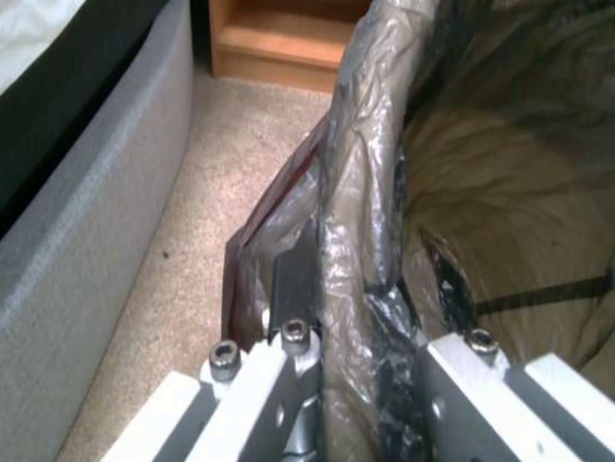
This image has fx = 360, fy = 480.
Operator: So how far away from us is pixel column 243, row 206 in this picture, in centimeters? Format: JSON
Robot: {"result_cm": 68.2}
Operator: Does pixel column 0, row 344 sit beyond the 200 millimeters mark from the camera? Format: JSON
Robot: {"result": true}
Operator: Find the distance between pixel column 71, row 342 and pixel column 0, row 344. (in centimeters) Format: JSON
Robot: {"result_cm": 10.3}
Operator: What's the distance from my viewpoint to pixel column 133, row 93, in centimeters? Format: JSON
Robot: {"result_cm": 51.8}
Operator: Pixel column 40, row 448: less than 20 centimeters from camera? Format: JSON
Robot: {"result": false}
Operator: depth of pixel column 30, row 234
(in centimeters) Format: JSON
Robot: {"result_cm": 34.8}
